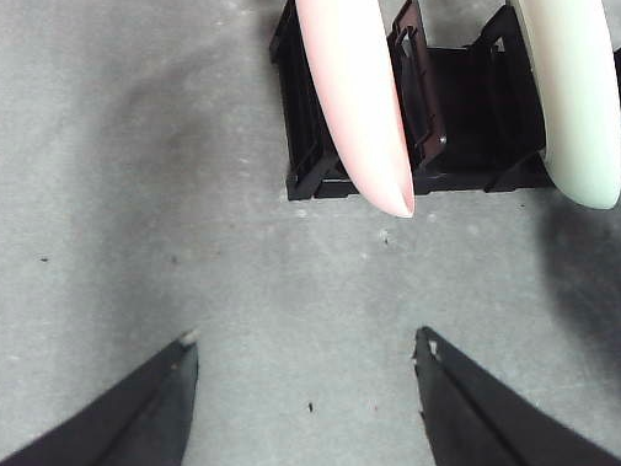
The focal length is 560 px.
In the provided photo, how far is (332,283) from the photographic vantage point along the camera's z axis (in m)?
0.374

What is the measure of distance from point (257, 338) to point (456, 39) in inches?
11.67

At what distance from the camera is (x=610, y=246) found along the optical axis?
44.5cm

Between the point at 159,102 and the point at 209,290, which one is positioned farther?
the point at 159,102

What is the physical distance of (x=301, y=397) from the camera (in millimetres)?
349

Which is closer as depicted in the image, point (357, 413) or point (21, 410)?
point (21, 410)

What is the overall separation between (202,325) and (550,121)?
0.238 meters

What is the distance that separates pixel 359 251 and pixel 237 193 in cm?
9.2

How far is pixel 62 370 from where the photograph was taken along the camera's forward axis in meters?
0.316

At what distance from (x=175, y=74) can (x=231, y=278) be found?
14.8cm

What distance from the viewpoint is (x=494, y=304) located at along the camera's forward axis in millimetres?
403

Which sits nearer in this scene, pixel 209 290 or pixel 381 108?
pixel 381 108

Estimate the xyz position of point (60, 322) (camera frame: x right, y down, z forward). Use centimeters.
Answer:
(-14.3, 5.1, 32.2)

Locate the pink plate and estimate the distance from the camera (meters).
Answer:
(348, 53), 0.242 meters

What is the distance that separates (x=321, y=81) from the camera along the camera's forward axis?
0.826 ft

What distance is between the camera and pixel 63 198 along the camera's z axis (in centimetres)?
34.0

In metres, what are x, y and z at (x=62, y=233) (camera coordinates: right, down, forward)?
(-0.149, 0.000, 0.335)

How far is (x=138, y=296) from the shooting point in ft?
1.107
